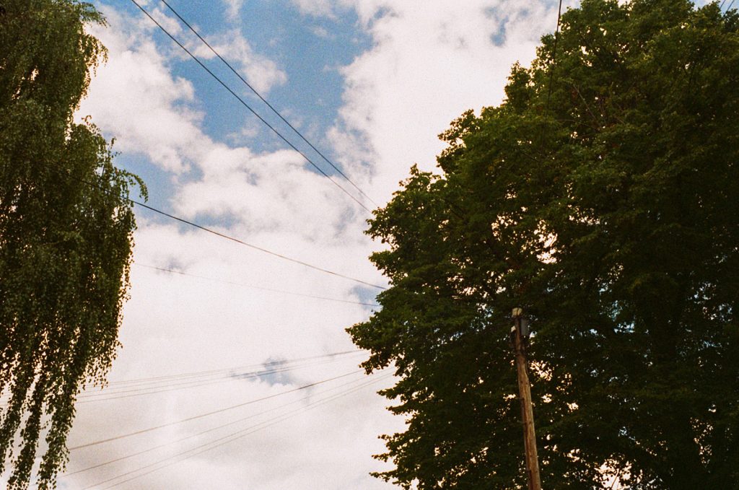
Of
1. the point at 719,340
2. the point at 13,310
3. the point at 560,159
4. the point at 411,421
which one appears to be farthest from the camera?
the point at 411,421

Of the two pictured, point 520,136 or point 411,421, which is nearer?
point 520,136

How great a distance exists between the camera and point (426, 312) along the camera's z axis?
48.8ft

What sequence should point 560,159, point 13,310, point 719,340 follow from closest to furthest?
point 13,310 → point 719,340 → point 560,159

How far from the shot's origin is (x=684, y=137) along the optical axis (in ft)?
39.3

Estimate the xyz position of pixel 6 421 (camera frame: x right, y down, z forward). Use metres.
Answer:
(-7.28, 3.54, 10.62)

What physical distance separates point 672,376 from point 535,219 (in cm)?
493

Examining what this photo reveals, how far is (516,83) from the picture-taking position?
19.8 meters

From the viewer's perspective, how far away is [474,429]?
50.6 ft

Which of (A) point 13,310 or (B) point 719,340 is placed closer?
(A) point 13,310

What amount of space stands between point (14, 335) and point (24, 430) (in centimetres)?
198

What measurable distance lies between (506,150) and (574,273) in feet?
12.4

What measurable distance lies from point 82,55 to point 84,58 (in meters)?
0.26

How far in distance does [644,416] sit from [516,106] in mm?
11278

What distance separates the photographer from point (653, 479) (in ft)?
44.8

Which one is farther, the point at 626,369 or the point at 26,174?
the point at 626,369

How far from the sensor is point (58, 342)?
1125 cm

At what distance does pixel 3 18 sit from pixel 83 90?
2.20m

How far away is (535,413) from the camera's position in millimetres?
14289

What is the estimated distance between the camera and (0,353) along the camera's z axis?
10.6 meters

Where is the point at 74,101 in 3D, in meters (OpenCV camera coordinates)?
(-7.34, -3.58, 13.19)

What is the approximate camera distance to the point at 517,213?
15.9m

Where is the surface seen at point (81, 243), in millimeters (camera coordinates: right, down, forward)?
(-6202, -31, 11422)
